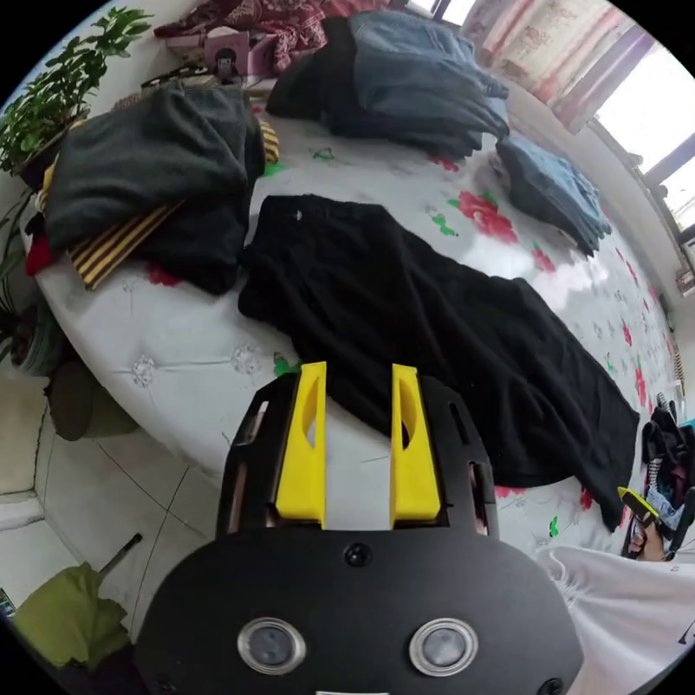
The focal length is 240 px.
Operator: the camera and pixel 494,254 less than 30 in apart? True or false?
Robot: True.
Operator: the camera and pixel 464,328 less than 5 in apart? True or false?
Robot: False.
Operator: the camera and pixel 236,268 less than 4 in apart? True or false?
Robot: False.
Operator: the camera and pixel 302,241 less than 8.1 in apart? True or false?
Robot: False.
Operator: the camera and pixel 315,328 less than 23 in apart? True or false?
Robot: True.
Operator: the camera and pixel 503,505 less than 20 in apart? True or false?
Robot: True.
